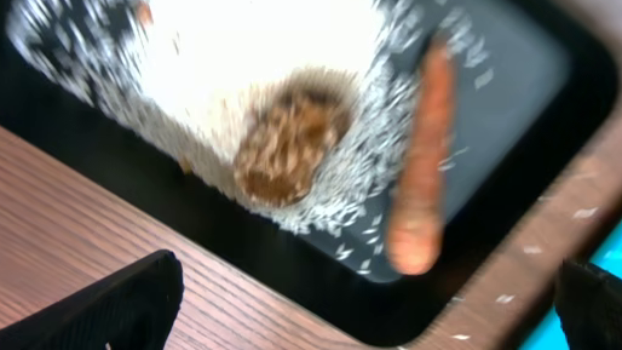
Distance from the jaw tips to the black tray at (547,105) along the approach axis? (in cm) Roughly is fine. 13 cm
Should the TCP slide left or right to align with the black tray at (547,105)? Right
